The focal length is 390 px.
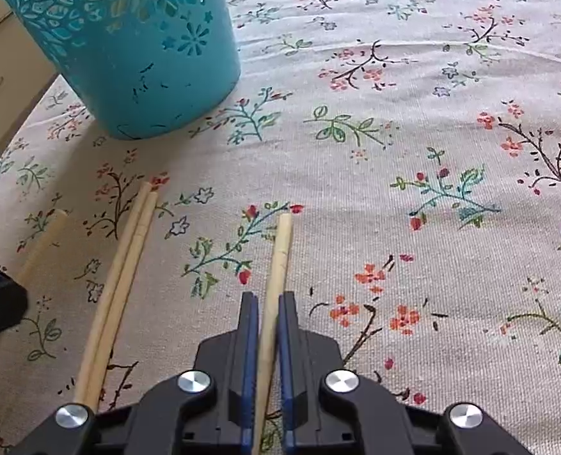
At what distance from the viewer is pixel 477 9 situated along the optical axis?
0.728 feet

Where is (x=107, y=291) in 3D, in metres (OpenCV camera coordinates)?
(-0.071, 0.027, 0.150)

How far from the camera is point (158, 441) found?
0.203ft

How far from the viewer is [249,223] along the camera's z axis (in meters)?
0.16

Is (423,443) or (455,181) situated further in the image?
(455,181)

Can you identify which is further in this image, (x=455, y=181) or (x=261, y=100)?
(x=261, y=100)

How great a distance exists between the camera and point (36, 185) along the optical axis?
216 mm

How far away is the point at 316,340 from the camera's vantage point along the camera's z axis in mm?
99

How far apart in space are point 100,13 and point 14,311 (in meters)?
0.13

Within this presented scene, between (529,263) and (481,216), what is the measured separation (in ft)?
0.09

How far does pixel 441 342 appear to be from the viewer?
11.2 centimetres

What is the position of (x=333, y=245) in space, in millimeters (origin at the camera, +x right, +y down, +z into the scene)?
(19, 6, 144)

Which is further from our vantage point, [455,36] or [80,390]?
[455,36]

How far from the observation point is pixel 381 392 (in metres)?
0.08

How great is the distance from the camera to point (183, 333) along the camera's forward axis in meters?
0.14

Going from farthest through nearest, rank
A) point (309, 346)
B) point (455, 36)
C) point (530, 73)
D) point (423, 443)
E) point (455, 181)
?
point (455, 36)
point (530, 73)
point (455, 181)
point (309, 346)
point (423, 443)

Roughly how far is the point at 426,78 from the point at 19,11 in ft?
0.70

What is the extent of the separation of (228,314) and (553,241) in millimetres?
122

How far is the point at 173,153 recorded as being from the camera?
0.20 metres

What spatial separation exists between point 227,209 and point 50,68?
1.52 meters

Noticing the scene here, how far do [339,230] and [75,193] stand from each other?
150 mm

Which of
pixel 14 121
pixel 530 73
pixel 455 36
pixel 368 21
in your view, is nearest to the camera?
pixel 530 73

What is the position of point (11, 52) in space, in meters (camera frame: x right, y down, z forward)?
(-0.951, -0.610, 1.053)
